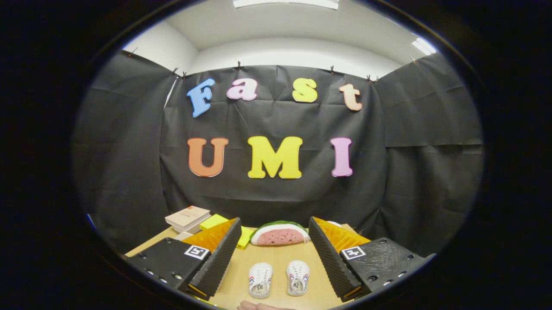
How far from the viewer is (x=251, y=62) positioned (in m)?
0.900

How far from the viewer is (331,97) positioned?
899 millimetres

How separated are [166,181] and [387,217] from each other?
1745 mm

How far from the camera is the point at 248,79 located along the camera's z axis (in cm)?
88.2

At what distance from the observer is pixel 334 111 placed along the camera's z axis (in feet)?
2.908

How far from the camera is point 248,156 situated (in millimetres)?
865

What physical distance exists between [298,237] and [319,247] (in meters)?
0.592

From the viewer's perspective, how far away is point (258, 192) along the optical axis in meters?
0.847

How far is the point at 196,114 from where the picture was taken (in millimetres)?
870

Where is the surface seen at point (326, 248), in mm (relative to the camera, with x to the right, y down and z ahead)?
(36, 81, 82)

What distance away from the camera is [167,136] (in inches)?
31.91

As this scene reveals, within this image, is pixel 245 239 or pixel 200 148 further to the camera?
pixel 200 148

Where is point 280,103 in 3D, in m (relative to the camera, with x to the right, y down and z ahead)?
(0.004, -0.435, 0.885)

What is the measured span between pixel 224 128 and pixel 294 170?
569 millimetres

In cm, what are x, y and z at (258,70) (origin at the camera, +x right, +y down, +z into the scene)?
(-17.2, -81.2, 88.9)

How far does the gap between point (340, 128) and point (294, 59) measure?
2.667ft

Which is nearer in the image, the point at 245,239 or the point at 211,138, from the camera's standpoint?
the point at 245,239

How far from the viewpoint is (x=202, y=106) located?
2.863 ft

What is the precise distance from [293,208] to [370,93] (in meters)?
1.248

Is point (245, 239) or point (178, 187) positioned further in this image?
point (178, 187)

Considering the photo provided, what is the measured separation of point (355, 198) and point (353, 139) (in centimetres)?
48.5
